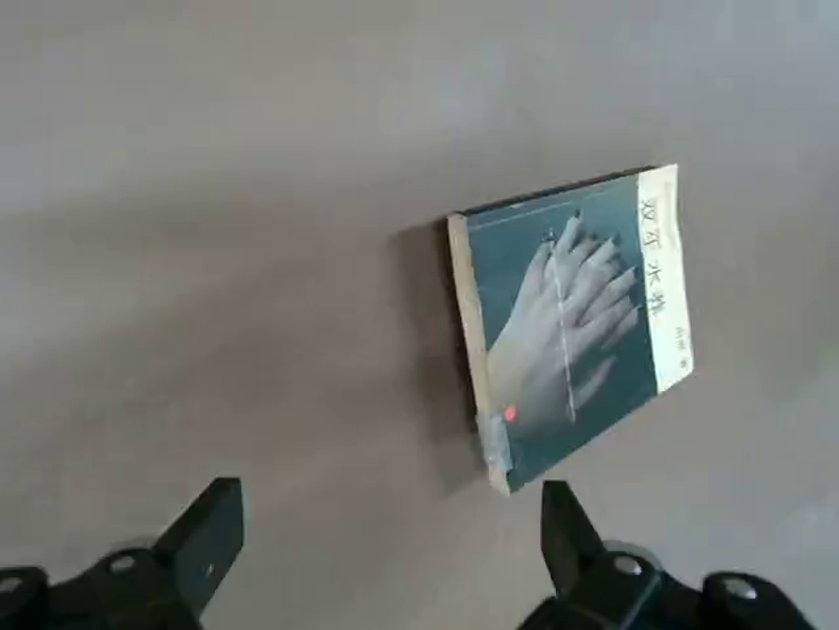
Input: Does the TCP fall short of the book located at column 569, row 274 after 0.3 m along its heading?
Output: No
Input: I'm the arm. In my wrist camera, how far is the book above or below where I'm pointing? Measure in m. No need to be exact. Number only. Count down as positive.
Output: -0.06
Input: Horizontal alignment with the book requires moving which way, left or right?
Output: right
